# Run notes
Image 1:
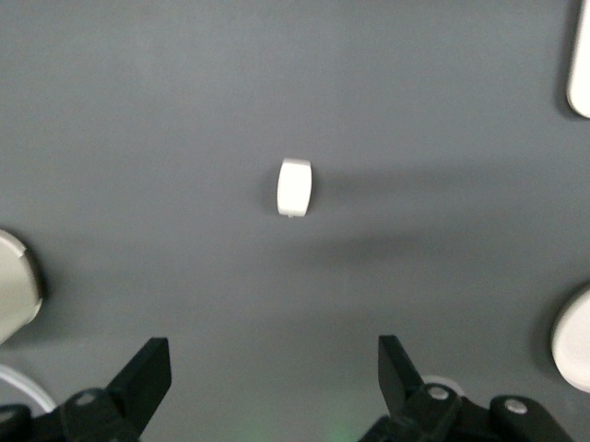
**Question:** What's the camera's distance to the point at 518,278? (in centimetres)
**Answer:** Around 49.8 centimeters

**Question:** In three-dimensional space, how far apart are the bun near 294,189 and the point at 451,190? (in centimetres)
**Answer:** Around 20.3 centimeters

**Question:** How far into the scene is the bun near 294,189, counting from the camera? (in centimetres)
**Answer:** Around 41.1 centimeters

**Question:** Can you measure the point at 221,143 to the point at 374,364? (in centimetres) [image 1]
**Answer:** Around 38.8 centimeters

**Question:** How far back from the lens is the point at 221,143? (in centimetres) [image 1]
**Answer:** Around 42.4 centimeters

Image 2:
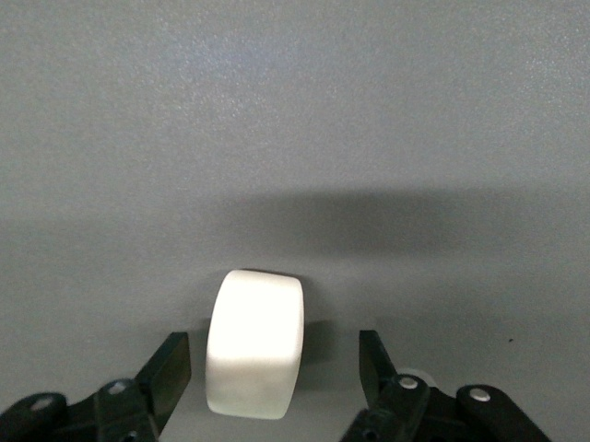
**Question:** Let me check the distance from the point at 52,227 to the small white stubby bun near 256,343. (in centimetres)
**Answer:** Around 11.1 centimeters

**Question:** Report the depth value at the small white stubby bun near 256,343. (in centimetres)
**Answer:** Around 13.4 centimeters

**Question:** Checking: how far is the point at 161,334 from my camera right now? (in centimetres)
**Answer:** Around 17.5 centimeters

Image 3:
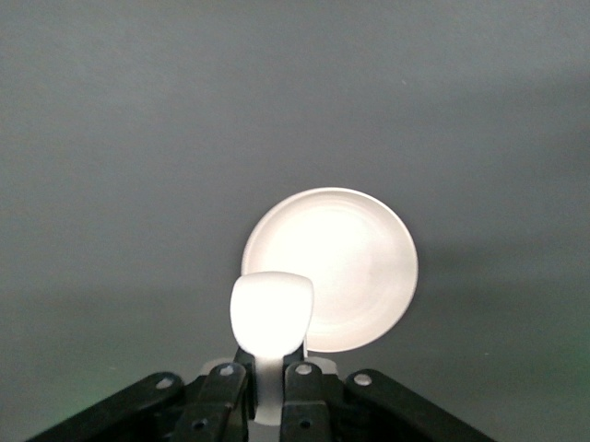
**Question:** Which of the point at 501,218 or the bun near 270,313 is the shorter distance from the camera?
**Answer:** The bun near 270,313

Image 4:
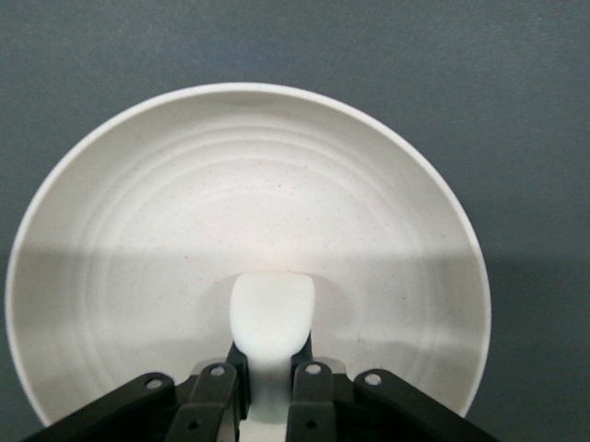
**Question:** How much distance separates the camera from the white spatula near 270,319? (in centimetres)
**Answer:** Around 13.4 centimeters

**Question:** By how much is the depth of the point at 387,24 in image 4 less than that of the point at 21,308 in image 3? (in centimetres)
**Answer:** 28.5 centimeters

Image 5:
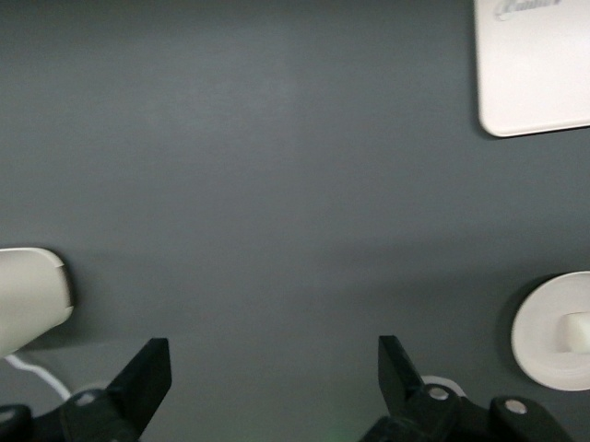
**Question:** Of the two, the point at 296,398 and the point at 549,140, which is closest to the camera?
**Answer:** The point at 549,140

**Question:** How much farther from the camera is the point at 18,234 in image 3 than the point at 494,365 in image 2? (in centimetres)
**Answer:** 23.8 centimeters

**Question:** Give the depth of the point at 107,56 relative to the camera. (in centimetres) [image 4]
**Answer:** Around 15.5 centimeters

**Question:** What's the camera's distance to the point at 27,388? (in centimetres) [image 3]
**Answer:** Around 46.1 centimeters

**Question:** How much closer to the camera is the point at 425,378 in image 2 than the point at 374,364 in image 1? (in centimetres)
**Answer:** 36.1 centimeters

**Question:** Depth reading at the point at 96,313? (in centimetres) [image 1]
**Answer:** Around 49.4 centimeters

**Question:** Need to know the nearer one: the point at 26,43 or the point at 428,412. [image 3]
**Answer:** The point at 428,412

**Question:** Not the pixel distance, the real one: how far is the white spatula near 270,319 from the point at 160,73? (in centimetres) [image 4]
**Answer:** Around 11.6 centimeters

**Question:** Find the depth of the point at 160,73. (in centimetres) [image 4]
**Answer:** Around 15.6 centimeters

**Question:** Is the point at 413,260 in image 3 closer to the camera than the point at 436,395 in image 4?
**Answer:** No

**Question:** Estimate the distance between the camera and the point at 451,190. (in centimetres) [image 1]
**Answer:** Around 45.2 centimeters

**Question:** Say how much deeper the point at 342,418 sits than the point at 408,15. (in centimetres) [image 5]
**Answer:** Around 12.3 centimeters

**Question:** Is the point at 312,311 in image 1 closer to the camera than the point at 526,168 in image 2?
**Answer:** No

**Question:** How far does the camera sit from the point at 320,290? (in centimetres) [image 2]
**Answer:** Around 16.9 centimeters

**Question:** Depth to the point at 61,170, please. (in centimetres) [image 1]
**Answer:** Around 42.7 centimeters

